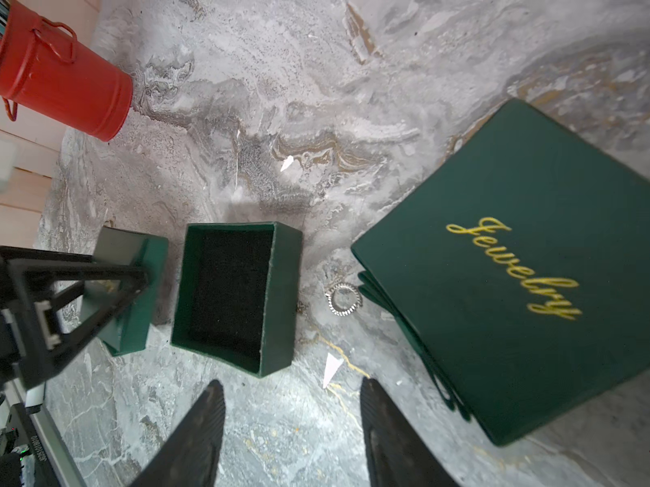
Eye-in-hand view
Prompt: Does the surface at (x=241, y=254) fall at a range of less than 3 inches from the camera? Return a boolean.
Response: false

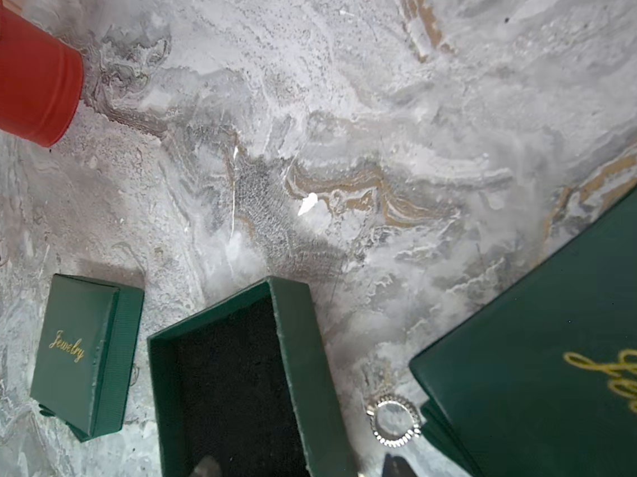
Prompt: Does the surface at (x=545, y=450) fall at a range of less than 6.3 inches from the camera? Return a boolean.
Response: true

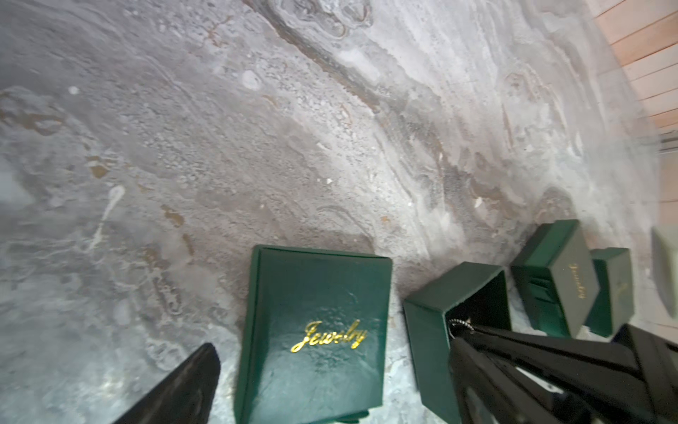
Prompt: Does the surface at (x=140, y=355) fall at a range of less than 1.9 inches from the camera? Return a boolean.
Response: false

